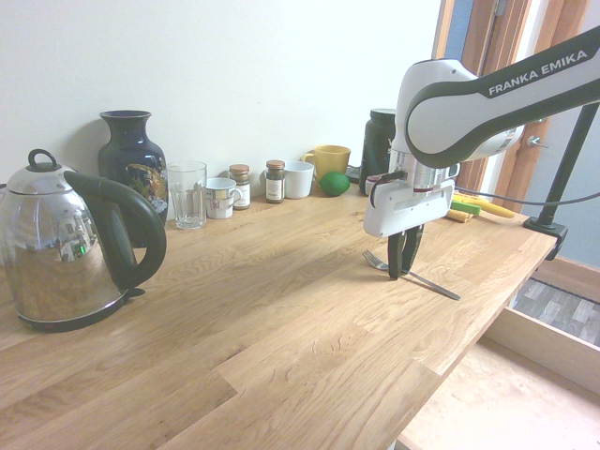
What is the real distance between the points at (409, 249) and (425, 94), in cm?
30.7
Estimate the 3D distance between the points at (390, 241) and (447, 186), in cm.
14.1
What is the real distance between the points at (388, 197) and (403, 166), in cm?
5.9
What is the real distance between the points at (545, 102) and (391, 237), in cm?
31.1
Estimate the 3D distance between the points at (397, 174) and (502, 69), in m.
0.212
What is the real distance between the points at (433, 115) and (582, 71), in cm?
13.6
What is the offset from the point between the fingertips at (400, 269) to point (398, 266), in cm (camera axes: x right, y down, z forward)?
-1.1, -0.8, -2.7
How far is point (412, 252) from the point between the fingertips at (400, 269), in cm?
3.8
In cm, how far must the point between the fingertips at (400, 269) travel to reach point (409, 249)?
3.9
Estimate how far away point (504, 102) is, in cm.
37.5
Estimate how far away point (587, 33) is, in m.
0.326
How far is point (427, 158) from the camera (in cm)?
44.7
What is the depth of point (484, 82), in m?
0.385
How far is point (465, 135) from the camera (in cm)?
40.4
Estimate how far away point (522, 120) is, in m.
0.371
